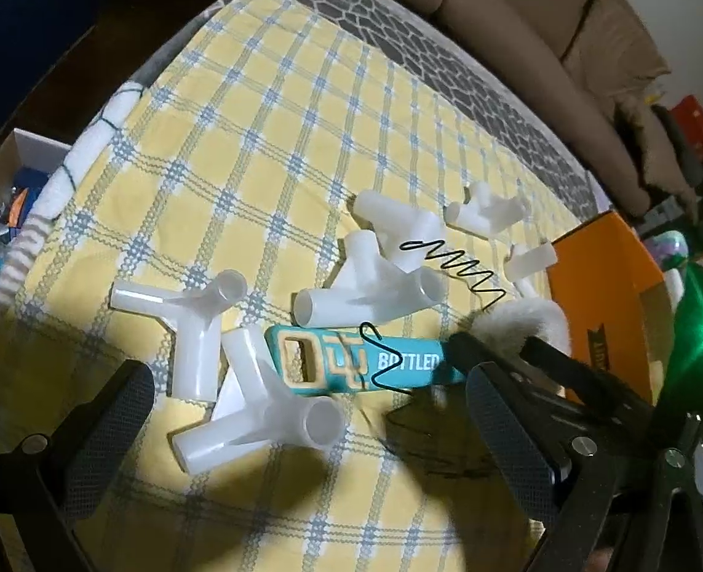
Query: What is the distance between the camera and pixel x=63, y=18, in inches?
Result: 16.1 inches
Query: Depth reading at pixel x=111, y=88, in inches?
Result: 21.8 inches
Query: Which is more close to camera, pixel x=178, y=370 or pixel x=210, y=41?
Result: Pixel x=178, y=370
